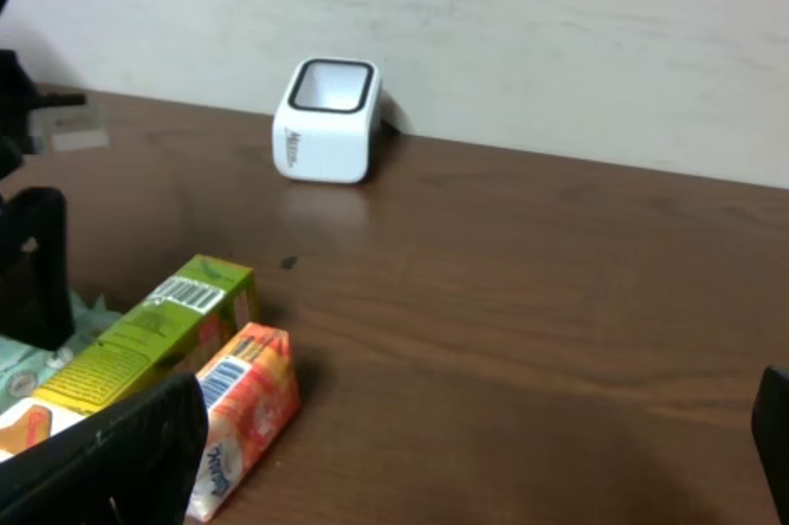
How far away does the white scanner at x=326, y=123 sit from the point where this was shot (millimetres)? Roughly 484 millimetres
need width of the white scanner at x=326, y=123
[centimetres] Roughly 9.0 centimetres
